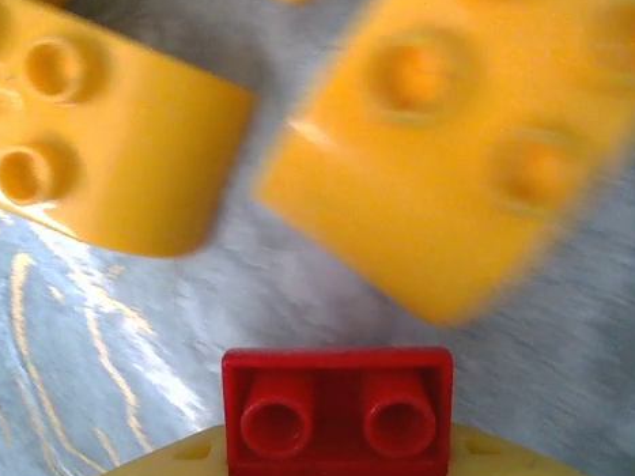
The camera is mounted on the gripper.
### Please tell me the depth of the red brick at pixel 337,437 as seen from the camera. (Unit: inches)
Roughly 2.8 in.

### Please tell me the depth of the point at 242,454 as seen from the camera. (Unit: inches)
Roughly 2.8 in.

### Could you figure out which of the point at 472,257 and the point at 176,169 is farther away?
The point at 176,169.

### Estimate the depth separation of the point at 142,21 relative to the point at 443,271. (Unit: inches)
Roughly 1.3 in.

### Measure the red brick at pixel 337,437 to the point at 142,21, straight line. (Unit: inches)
Roughly 3.1 in.

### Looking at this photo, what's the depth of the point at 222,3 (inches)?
Roughly 3.7 in.

